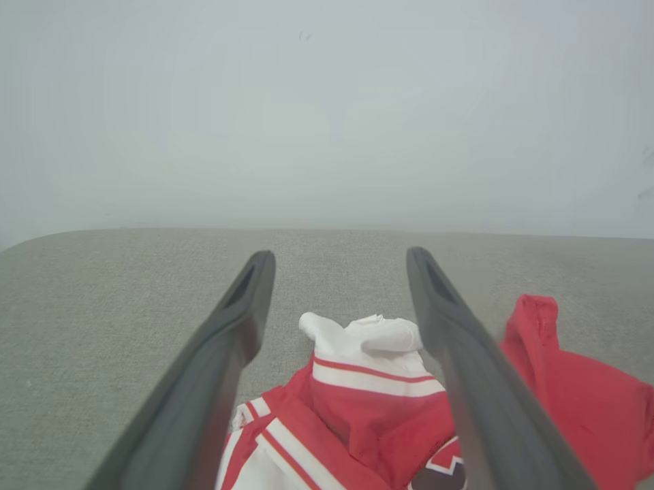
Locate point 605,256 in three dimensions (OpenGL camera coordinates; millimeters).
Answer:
(402, -17, -446)

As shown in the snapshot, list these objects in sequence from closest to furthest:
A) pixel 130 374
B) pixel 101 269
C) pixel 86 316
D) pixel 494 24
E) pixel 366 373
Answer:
pixel 366 373 → pixel 130 374 → pixel 86 316 → pixel 101 269 → pixel 494 24

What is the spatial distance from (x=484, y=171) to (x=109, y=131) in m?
0.680

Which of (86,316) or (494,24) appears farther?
(494,24)

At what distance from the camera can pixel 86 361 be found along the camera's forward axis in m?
0.283

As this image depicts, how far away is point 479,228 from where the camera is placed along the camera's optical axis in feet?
2.283

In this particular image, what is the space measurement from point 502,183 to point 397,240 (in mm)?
334

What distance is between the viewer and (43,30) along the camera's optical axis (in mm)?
505

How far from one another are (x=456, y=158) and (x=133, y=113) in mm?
570

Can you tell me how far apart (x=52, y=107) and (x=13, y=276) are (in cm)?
32.7

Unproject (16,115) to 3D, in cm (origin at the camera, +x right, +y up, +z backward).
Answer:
(-51.3, 21.5, -56.6)

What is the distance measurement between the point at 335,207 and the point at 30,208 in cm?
57.4

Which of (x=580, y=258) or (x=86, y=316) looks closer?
(x=86, y=316)

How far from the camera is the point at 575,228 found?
2.308 feet

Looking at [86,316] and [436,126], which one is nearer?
[86,316]

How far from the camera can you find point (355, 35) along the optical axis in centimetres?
51.3

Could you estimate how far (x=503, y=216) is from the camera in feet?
2.244

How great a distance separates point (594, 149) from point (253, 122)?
66.1 cm

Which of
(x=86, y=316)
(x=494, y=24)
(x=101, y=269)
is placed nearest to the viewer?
(x=86, y=316)

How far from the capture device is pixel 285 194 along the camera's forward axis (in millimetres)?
648

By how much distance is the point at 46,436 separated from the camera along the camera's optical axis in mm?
232

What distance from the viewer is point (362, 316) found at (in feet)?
1.065

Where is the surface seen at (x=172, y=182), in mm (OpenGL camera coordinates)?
(-282, 116, -632)
